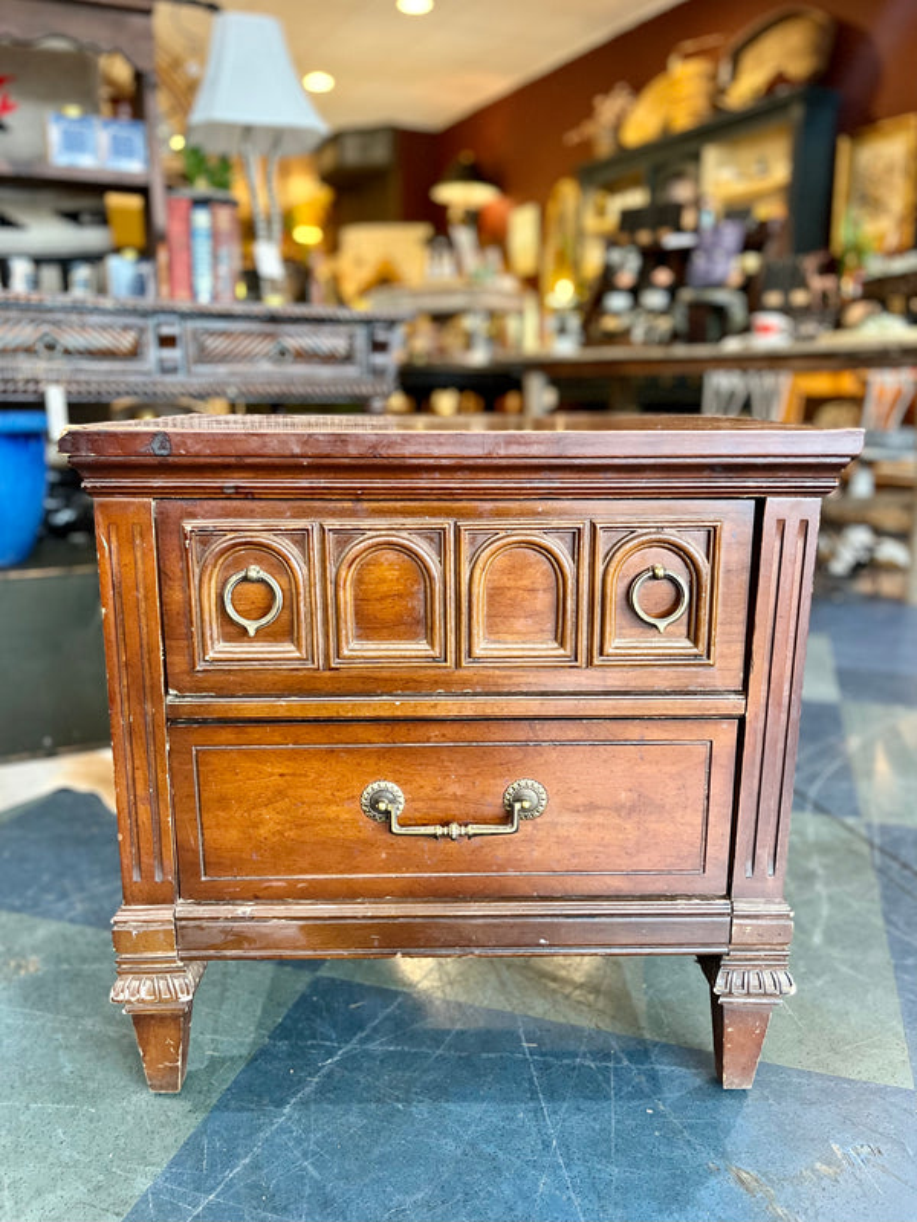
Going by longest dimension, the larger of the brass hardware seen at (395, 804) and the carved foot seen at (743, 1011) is the brass hardware.
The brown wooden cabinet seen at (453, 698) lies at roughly one thousand one hundred fifteen millimetres from the camera.
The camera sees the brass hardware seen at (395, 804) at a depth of one thousand one hundred thirty-four millimetres.
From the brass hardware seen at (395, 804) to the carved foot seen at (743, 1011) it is three hundred fifty-one millimetres.
